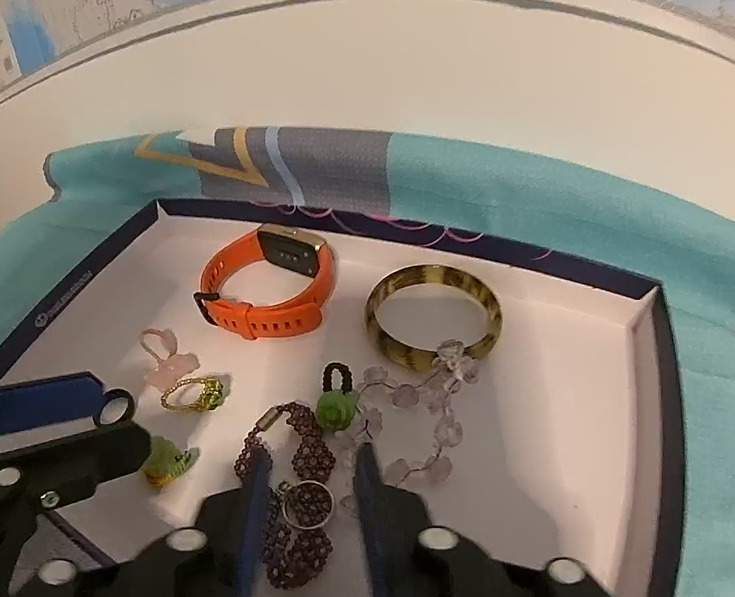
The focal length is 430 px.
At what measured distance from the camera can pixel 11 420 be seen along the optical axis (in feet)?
0.349

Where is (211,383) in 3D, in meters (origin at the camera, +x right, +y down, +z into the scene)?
(-0.064, 0.035, 0.167)

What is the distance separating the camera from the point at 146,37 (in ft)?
0.914

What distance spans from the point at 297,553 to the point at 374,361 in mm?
85

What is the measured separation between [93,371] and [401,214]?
8.17 inches

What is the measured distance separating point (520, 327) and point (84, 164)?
44.5 centimetres

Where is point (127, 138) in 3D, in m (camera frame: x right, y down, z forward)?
(-0.225, -0.165, 0.351)

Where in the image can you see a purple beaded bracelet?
(298, 534)

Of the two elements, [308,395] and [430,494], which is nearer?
[430,494]

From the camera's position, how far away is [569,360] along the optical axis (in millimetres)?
173

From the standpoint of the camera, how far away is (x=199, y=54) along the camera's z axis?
10.95 inches

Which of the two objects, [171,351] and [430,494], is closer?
[430,494]

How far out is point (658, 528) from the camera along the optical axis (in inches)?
3.91

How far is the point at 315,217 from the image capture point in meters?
0.222

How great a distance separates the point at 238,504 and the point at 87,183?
442 mm

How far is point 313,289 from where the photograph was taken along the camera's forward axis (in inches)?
7.44

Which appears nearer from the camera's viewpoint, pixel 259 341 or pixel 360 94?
pixel 259 341

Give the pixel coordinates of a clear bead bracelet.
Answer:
(417, 422)

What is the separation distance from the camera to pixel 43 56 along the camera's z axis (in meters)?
0.324

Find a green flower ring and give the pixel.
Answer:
(166, 466)
